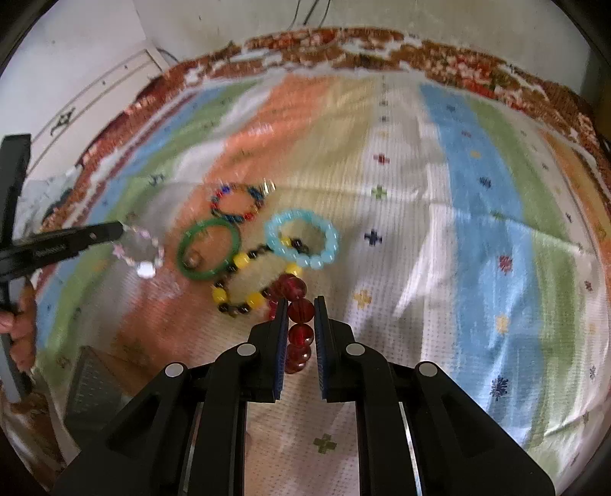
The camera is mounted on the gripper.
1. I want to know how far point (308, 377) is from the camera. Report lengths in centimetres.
15.4cm or so.
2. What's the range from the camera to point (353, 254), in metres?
Somewhere near 0.199m.
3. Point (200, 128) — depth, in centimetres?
Somewhere near 38.3cm.
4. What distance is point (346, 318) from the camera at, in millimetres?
About 173mm.
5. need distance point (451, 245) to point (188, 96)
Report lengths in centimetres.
Roughly 75.6cm.
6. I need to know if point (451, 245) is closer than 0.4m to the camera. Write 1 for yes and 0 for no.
1
